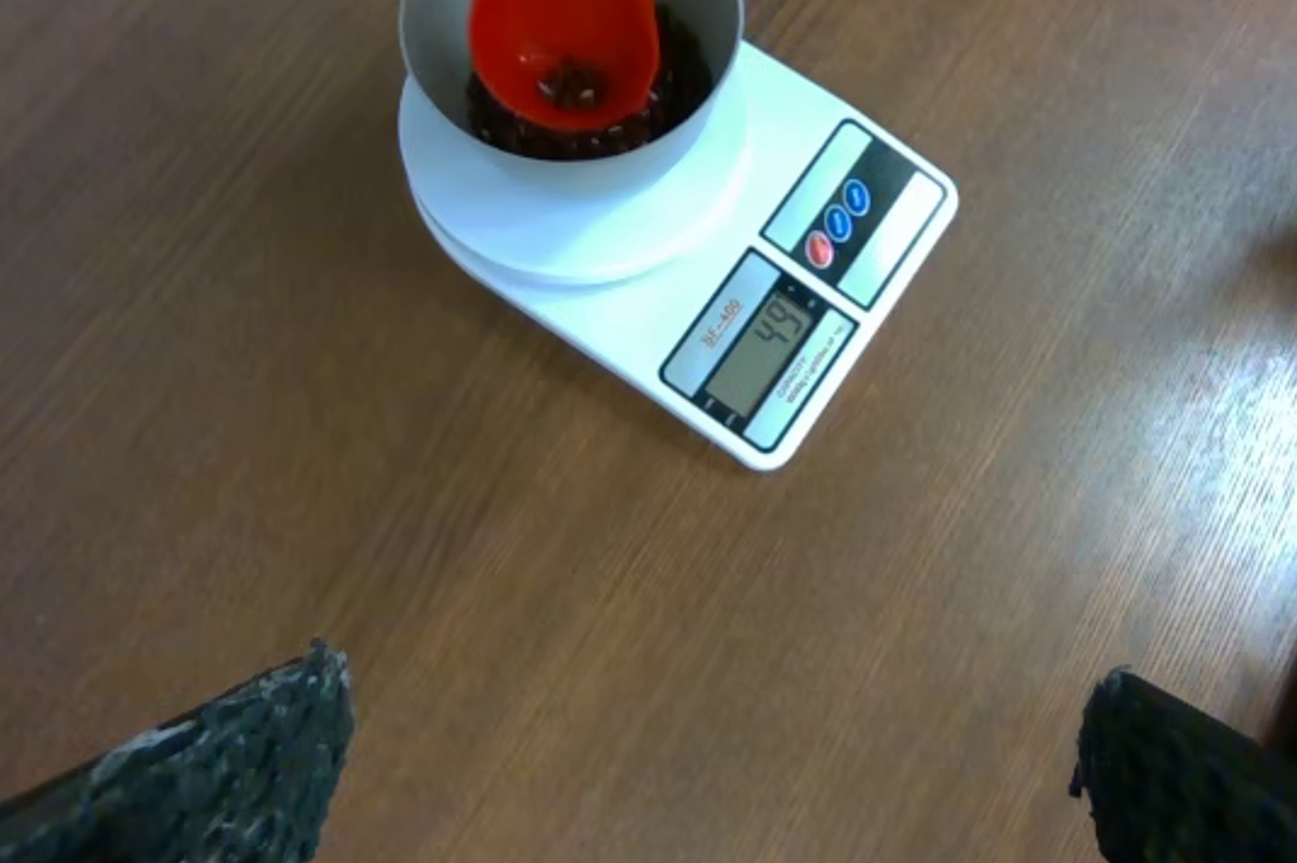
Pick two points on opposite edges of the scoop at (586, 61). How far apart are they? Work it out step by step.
Actual size ≈ 5.7 cm
Opposite edges: (473, 61), (658, 61)
Apparent size = 658 - 473 = 185 px
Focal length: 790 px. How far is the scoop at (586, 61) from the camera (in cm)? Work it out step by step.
Depth = focal length · actual size / apparent size = 790 · 5.7 / 185 = 24.3 cm
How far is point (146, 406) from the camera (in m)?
0.33
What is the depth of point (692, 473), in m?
0.33
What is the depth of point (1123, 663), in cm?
31.3
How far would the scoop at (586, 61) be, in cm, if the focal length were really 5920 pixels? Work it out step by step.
Depth = focal length · actual size / apparent size = 5920 · 5.7 / 185 = 182.4 cm
